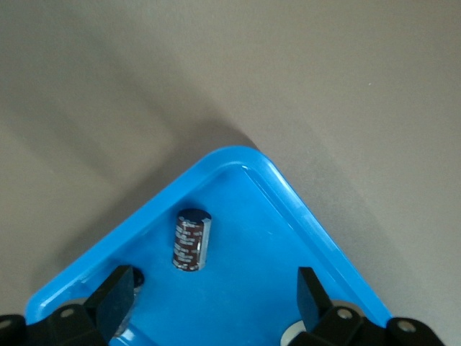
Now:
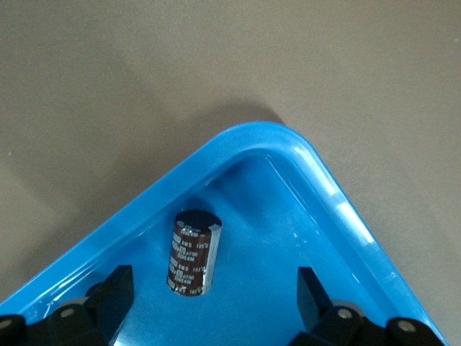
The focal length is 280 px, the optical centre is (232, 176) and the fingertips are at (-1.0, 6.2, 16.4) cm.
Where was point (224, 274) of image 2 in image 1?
[215, 255]
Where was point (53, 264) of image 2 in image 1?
[79, 258]
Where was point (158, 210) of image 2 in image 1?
[162, 211]
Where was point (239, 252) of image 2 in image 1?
[225, 239]
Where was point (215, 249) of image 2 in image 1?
[207, 236]
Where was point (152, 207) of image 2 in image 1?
[157, 210]
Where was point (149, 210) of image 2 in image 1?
[155, 213]
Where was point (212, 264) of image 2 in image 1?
[205, 247]
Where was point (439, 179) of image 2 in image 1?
[369, 180]
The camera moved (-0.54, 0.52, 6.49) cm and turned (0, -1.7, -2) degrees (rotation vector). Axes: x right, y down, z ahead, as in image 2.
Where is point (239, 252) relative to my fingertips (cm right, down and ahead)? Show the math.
Match in image 1: (225, 239)
Lens distortion: small
With the camera's turn undone = (225, 239) rotated by (0, 1.7, 2) degrees = (231, 239)
Disparity in y = 239 - 252 = -13 px
Pixels from centre = 239 - 176 = 63 px
Depth = (focal length * move down - pixels from centre * move ahead) / disparity = (280 * 0.52 - 63 * 6.49) / (-13) = (145.6 - 408.87) / (-13) = -263.27 / (-13) = 20.3 cm
Right of the camera = (x - centre x) * depth / focal length = (239 - 232) * 20.3 / 280 = 0.5 cm
Down from the camera = (y - centre y) * depth / focal length = (252 - 176) * 20.3 / 280 = 5.5 cm
From the fingertips = (right, down, depth) - fingertips = (0.5, 5.5, 20.3) - (-1.0, 6.2, 16.4) = (1.5, -0.7, 3.9) cm
Between the fingers? no
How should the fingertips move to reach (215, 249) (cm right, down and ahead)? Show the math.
Match in image 1: (207, 236)
Lens distortion: small
With the camera's turn undone = (207, 236) rotated by (0, 1.7, 2) degrees = (213, 235)
Disparity in y = 235 - 249 = -14 px
Pixels from centre = 235 - 176 = 59 px
Depth = (focal length * move down - pixels from centre * move ahead) / disparity = (280 * 0.52 - 59 * 6.49) / (-14) = (145.6 - 382.91) / (-14) = -237.31 / (-14) = 17.0 cm
Right of the camera = (x - centre x) * depth / focal length = (215 - 232) * 17.0 / 280 = -1.0 cm
Down from the camera = (y - centre y) * depth / focal length = (249 - 176) * 17.0 / 280 = 4.4 cm
From the fingertips = (right, down, depth) - fingertips = (-1.0, 4.4, 17.0) - (-1.0, 6.2, 16.4) = (0.0, -1.8, 0.6) cm
Between the fingers? maybe
